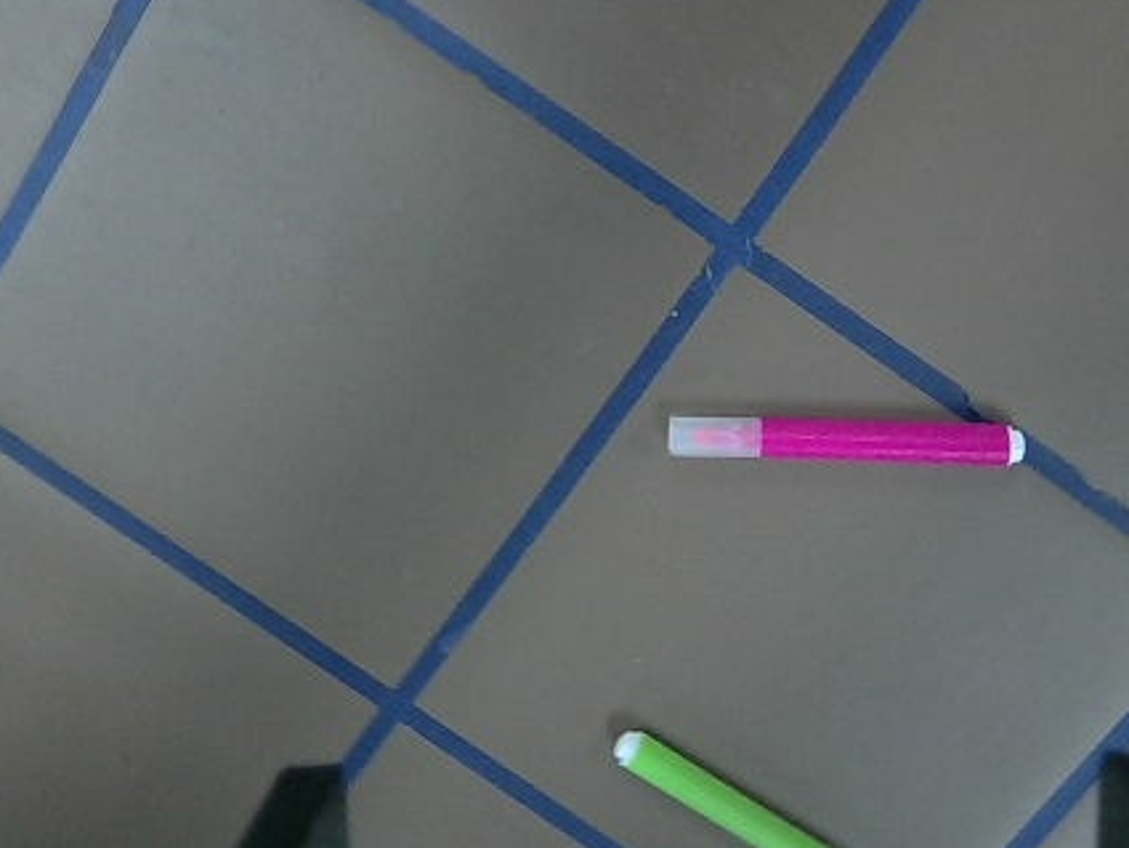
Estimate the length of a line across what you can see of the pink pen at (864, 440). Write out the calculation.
Physical size ≈ 13.2 cm
Endpoints: (670, 434), (1023, 446)
Apparent size = √((1023 − 670)² + (446 − 434)²) = 353 px
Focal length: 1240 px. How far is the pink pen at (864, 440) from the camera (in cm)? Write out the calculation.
Distance = focal length × physical size ÷ apparent size = 1240 × 13.2 ÷ 353 = 46.4 cm
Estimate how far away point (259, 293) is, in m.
0.487
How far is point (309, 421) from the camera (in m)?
0.496
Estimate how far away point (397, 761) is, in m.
0.523
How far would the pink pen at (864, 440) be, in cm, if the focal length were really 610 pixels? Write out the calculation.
Distance = focal length × physical size ÷ apparent size = 610 × 13.2 ÷ 353 = 22.8 cm
